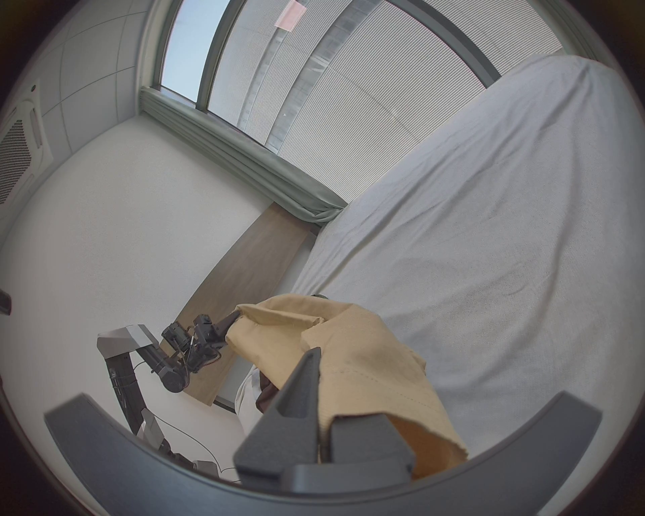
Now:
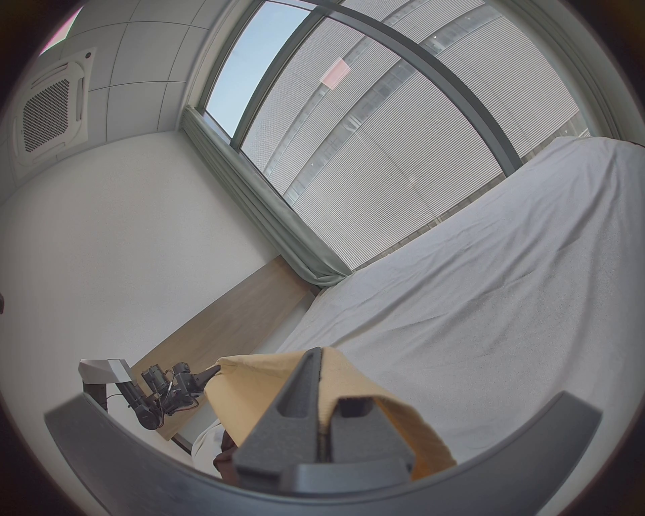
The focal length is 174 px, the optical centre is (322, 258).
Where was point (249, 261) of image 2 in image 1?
[245, 214]
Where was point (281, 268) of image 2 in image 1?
[277, 215]
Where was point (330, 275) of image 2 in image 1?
[327, 211]
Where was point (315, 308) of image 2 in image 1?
[319, 243]
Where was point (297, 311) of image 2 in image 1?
[302, 252]
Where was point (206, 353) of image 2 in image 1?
[226, 309]
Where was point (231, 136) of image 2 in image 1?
[195, 101]
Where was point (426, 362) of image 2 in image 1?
[436, 239]
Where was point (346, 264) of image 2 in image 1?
[341, 197]
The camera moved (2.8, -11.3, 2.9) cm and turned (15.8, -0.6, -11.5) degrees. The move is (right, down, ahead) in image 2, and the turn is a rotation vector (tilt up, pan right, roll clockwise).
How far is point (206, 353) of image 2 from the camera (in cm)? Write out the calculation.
Match in image 1: (226, 309)
Lens distortion: too large to triangulate
Depth: about 77.5 cm
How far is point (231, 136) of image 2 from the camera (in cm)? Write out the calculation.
Match in image 1: (195, 101)
Lens distortion: too large to triangulate
Depth: about 140.8 cm
